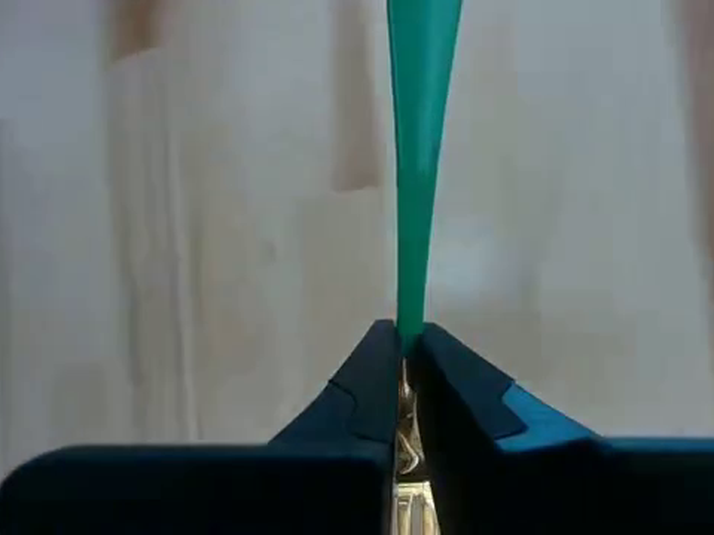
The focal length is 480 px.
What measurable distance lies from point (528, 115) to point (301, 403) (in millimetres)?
128

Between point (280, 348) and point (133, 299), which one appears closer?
point (280, 348)

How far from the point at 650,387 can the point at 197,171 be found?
0.18m

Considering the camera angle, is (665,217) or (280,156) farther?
(280,156)

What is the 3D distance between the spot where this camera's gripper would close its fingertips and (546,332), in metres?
0.06

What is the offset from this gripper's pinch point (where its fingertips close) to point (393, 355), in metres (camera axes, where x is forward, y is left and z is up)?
(-0.024, 0.008, 0.003)

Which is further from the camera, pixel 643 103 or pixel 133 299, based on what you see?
pixel 133 299

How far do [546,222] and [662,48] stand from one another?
0.06 metres

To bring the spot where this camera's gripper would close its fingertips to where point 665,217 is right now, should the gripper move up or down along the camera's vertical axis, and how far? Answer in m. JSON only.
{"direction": "up", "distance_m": 0.033}

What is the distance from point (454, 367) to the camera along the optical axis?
0.260 ft

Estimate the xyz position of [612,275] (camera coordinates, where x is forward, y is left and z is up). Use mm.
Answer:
(138, -75, -2)

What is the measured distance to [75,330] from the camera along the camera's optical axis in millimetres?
235

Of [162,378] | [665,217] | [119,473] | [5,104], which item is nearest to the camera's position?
[119,473]

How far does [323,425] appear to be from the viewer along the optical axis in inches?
2.43

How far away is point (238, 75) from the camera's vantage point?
0.20 meters

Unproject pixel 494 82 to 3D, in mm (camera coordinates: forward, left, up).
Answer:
(154, -44, 60)

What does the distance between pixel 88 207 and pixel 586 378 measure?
0.23m

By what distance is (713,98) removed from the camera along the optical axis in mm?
128

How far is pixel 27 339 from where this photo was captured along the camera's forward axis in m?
0.25

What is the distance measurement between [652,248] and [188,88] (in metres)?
0.19

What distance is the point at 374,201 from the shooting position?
170 millimetres

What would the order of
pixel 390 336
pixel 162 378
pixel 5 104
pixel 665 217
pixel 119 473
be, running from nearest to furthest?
pixel 119 473 → pixel 390 336 → pixel 665 217 → pixel 162 378 → pixel 5 104

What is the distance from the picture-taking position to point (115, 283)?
0.735ft

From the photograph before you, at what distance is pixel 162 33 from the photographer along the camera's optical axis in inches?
8.49

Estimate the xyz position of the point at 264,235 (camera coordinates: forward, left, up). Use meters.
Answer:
(0.190, 0.036, 0.012)

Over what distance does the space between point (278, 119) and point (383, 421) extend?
0.15m

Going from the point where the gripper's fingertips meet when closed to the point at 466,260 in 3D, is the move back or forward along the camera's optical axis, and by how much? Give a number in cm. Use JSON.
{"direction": "forward", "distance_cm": 4.7}
